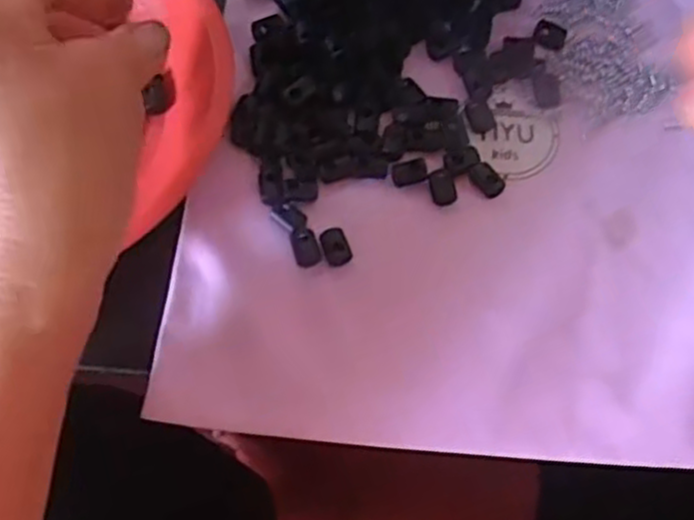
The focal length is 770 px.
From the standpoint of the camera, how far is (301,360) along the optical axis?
0.303m

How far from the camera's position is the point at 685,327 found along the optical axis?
0.307m

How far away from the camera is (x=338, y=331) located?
0.310 metres

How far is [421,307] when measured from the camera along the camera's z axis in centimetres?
31.5

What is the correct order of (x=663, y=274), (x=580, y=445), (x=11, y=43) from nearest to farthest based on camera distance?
1. (x=11, y=43)
2. (x=580, y=445)
3. (x=663, y=274)

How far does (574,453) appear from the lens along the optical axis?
28.5 centimetres

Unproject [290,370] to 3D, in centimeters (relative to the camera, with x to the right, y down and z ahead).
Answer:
(-2.2, 4.3, 30.0)

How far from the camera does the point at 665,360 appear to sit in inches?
11.90

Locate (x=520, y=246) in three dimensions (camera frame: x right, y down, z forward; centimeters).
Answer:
(7.3, -0.6, 32.5)

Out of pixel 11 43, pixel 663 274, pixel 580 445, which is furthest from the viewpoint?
pixel 663 274

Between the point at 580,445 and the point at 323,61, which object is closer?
the point at 580,445

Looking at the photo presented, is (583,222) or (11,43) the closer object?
(11,43)

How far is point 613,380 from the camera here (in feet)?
0.984

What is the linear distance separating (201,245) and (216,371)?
0.057 metres

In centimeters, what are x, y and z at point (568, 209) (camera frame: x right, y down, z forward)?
(9.5, -2.2, 33.1)

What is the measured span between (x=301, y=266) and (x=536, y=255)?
0.324ft

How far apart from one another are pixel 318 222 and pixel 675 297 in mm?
149

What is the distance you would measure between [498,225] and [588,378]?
73mm

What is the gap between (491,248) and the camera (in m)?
0.325

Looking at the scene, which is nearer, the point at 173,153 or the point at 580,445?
the point at 580,445

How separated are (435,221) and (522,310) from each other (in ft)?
0.173

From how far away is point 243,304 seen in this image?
0.313m

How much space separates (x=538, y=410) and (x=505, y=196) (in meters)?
0.094
